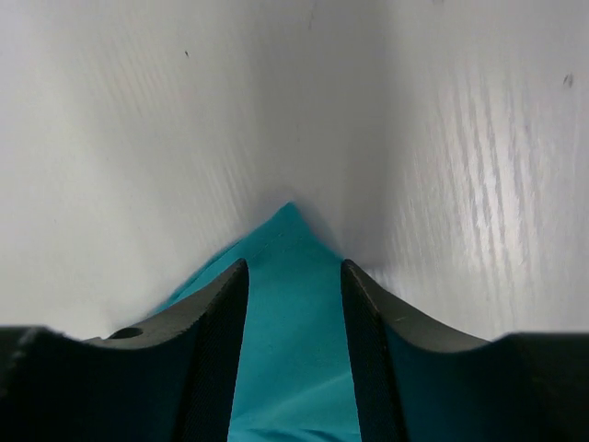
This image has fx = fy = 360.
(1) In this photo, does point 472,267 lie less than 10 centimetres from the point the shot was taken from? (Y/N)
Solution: N.
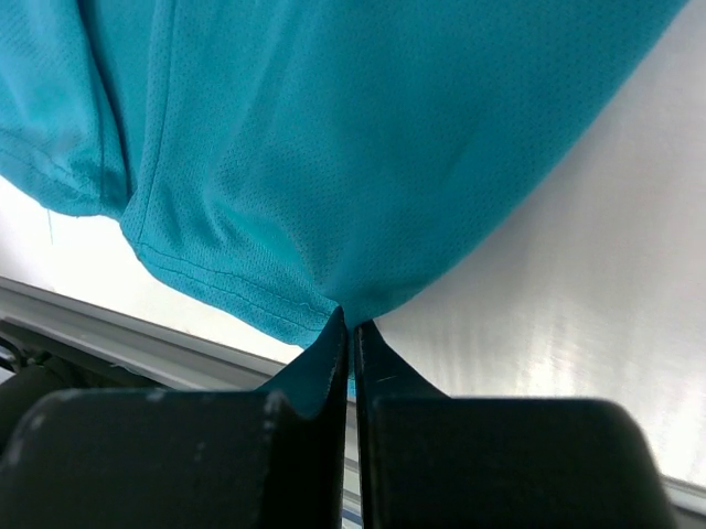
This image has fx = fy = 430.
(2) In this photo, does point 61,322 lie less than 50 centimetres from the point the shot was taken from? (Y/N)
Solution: Y.
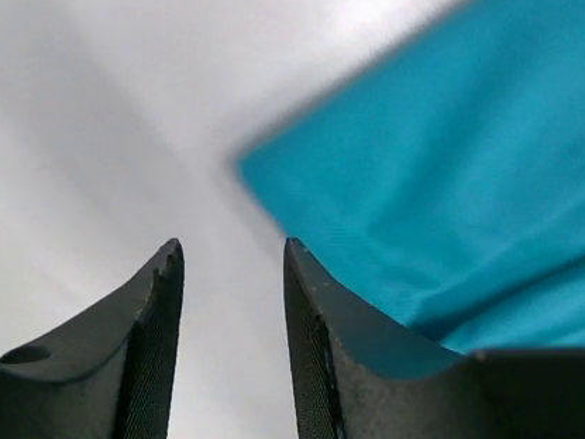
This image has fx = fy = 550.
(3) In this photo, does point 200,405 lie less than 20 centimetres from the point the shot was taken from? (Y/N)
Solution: N.
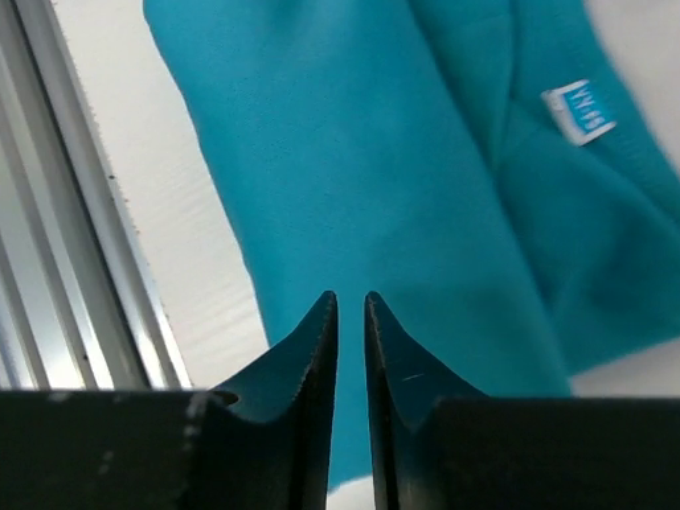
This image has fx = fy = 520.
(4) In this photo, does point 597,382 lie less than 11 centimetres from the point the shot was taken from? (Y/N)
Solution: N.
